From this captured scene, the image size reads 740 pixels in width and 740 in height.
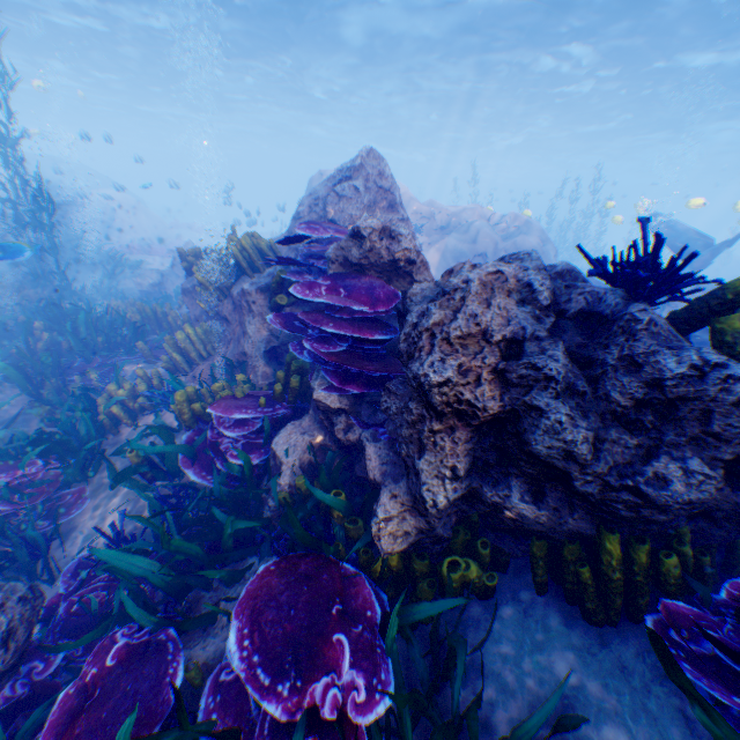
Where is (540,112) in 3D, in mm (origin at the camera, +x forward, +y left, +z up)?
(31094, -14332, 21620)

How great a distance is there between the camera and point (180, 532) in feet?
12.5

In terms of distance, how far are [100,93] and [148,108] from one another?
16.6ft

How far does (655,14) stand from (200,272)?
23127mm

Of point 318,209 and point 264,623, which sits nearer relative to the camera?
point 264,623

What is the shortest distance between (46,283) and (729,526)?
53.6 feet

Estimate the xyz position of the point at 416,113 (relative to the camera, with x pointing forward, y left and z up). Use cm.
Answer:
(3422, -433, 2369)

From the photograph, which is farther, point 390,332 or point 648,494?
point 390,332

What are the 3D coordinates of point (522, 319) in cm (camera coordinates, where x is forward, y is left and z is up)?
(236, -97, 32)

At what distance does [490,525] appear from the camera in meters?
2.93

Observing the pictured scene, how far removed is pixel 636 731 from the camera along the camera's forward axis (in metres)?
2.04

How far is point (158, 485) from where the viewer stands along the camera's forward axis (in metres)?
4.26

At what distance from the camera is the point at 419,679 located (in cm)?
252

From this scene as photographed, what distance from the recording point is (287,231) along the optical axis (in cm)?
757

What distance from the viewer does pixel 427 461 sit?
2.58 m

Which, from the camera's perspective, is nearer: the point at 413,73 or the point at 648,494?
the point at 648,494

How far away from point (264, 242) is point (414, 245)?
155 inches

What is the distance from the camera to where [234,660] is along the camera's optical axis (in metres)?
2.19

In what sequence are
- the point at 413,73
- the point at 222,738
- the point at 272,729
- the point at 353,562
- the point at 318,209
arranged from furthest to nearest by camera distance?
the point at 413,73, the point at 318,209, the point at 353,562, the point at 272,729, the point at 222,738

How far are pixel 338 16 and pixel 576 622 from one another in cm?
2532

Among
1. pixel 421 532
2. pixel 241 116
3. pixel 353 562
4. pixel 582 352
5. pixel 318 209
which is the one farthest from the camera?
pixel 241 116

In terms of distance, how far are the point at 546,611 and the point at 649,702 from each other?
0.68m

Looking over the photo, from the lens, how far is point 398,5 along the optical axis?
17125 millimetres
